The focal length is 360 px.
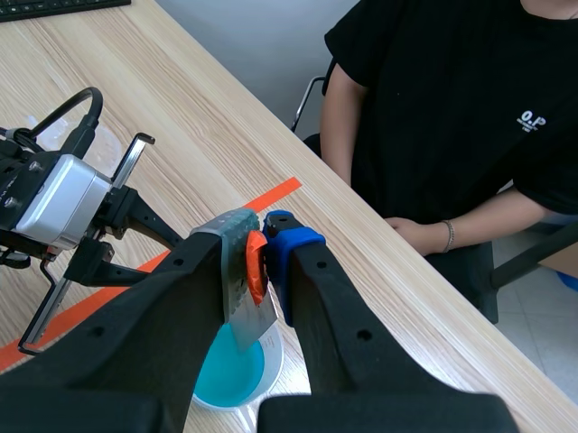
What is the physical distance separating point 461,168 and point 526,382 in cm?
34.8

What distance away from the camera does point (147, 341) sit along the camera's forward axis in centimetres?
6.9

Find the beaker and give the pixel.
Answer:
[226, 378]

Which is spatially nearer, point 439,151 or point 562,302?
point 439,151

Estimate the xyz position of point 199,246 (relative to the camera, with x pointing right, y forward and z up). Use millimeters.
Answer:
(-26, 97, -9)

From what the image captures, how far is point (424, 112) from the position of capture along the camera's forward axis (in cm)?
60.7

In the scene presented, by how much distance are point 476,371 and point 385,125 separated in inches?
16.80

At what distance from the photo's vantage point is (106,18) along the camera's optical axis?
63.0 cm

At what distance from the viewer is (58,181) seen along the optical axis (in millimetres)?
181

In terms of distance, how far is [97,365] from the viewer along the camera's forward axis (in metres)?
0.056

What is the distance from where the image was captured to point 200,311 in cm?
9.4

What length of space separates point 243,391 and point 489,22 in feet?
1.941

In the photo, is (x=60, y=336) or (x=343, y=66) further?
(x=343, y=66)

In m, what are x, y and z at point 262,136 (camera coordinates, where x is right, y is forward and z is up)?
(-0.051, 0.570, 0.126)

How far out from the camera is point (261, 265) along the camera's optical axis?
4.54 inches

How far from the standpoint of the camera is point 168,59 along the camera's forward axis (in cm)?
61.5

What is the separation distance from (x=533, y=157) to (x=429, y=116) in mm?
187

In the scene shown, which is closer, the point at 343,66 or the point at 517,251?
the point at 343,66
